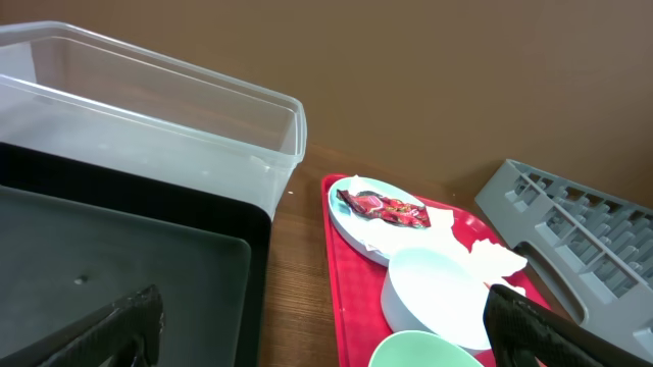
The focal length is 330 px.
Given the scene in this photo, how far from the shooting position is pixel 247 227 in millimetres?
336

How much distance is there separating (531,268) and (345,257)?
0.32 m

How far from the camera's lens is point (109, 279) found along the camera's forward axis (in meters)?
0.25

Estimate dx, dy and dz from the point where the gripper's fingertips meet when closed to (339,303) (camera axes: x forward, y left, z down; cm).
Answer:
(22.0, -1.3, 7.9)

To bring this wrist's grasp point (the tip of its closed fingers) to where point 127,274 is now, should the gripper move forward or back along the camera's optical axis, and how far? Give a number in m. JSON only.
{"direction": "forward", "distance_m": 0.168}

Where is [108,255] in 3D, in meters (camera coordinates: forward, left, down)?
(0.272, 0.181, 0.058)

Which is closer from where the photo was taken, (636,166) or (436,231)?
(436,231)

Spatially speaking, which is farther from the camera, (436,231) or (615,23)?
(615,23)

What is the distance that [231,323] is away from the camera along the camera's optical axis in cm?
26.2

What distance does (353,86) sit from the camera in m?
0.56

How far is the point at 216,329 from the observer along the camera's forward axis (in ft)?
0.83

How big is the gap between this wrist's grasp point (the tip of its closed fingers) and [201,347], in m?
0.19

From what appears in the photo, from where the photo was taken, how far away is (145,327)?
0.09m

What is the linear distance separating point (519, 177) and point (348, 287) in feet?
1.37

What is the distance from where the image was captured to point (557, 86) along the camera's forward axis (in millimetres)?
571

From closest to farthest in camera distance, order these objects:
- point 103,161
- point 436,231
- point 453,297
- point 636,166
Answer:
point 103,161 → point 453,297 → point 436,231 → point 636,166

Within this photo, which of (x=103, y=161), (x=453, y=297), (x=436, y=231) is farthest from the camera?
(x=436, y=231)

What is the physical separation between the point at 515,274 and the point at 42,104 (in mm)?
552

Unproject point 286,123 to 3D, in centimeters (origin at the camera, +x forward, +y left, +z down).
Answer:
(47.1, 5.8, -8.7)

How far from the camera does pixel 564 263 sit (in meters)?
0.45

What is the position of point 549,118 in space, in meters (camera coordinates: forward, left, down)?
(0.601, -0.407, -0.121)

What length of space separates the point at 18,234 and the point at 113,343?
270mm

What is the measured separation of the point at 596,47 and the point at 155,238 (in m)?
0.70

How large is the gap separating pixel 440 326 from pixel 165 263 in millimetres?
253

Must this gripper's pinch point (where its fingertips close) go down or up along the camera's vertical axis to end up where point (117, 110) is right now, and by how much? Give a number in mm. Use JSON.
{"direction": "up", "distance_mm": 96}

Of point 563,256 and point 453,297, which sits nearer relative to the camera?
point 453,297

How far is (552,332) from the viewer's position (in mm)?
68
